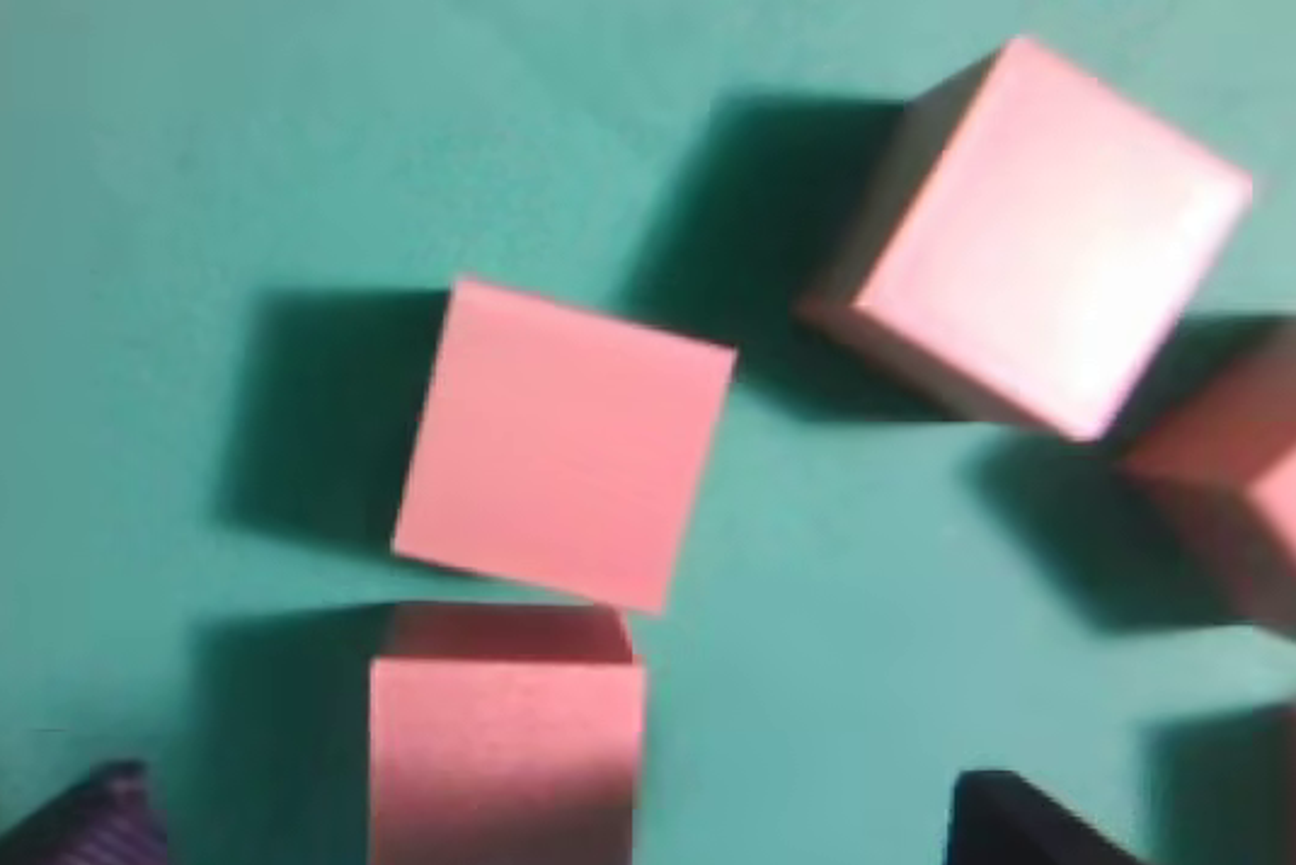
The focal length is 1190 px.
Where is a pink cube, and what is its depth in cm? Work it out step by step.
Location: (1042, 228)
Opposite edges: (884, 158), (1167, 333)
Apparent size = sqrt((1167 - 884)^2 + (333 - 158)^2) = 333 px
Actual size ≈ 3.8 cm
Depth = focal length * actual size / apparent size = 1190 * 3.8 / 333 = 13.6 cm
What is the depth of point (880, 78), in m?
0.151
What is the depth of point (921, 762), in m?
0.167
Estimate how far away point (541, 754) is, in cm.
13.2
